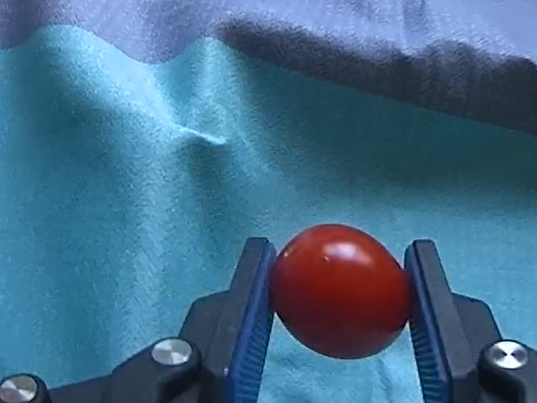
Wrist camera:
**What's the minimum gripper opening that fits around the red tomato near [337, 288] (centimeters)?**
3.1

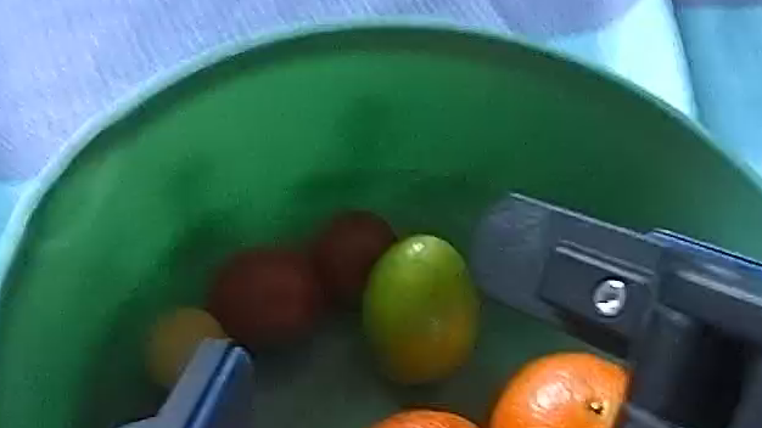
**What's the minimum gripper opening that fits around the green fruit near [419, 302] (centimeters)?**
3.1

